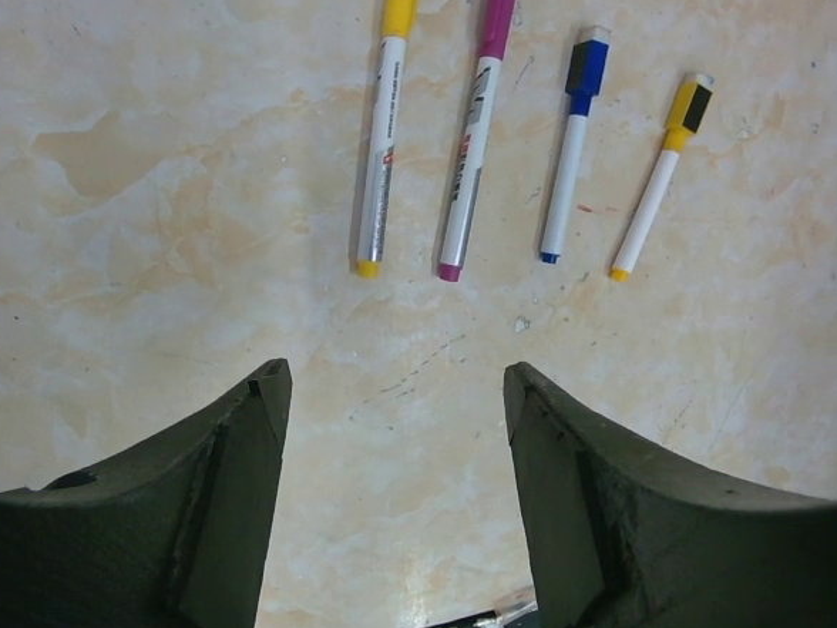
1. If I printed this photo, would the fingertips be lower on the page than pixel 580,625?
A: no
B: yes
A
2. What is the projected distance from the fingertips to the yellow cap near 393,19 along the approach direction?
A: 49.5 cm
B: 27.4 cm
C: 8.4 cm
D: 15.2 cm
D
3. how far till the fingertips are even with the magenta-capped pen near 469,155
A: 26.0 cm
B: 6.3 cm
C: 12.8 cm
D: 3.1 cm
C
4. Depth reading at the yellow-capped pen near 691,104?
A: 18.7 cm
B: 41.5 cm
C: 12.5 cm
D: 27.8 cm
D
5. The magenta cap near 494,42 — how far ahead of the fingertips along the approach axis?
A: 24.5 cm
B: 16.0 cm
B
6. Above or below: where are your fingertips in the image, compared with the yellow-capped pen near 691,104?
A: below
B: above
A
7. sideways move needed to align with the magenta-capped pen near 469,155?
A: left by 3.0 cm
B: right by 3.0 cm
B
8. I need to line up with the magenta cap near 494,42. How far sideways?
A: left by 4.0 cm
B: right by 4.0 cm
B
